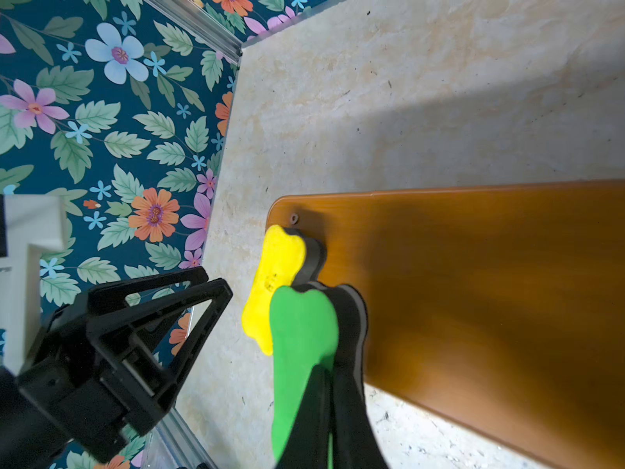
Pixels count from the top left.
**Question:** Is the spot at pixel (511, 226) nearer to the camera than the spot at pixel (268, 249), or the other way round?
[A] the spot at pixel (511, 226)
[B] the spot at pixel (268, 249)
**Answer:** A

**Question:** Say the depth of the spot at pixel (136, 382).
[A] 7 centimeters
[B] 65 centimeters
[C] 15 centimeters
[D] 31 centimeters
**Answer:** C

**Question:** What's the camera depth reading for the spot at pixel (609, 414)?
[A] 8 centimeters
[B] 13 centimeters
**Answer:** A

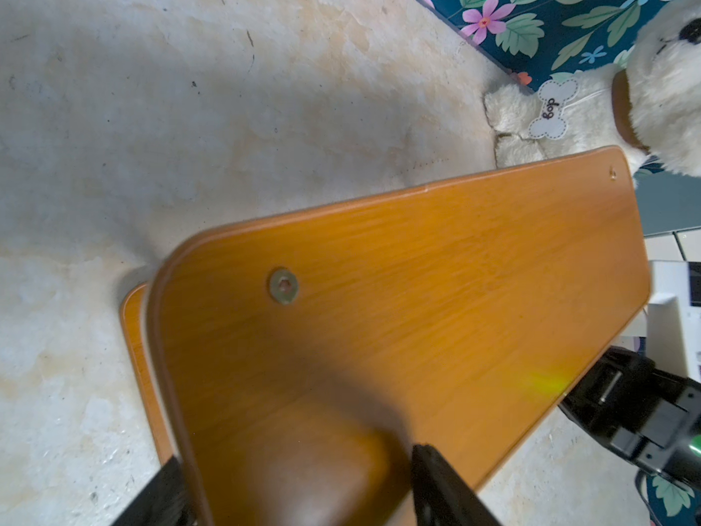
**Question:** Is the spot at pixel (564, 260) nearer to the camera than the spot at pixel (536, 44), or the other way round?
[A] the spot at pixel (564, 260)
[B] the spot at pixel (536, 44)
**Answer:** A

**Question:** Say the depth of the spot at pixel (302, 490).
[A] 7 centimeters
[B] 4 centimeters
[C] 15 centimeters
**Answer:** A

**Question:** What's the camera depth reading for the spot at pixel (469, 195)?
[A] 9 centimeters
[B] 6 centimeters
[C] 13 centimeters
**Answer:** C

